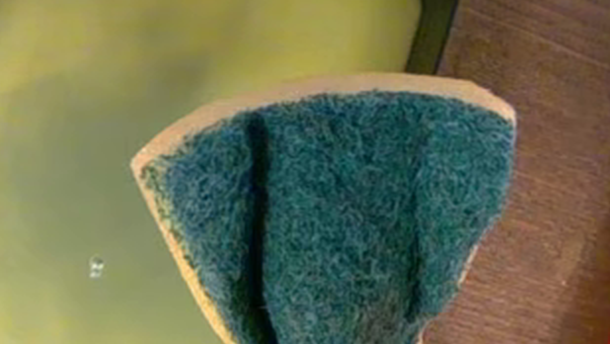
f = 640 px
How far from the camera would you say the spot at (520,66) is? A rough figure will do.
25 cm or so.
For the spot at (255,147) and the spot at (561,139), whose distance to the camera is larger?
The spot at (561,139) is further.
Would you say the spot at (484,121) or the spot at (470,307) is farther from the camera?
Looks like the spot at (470,307).
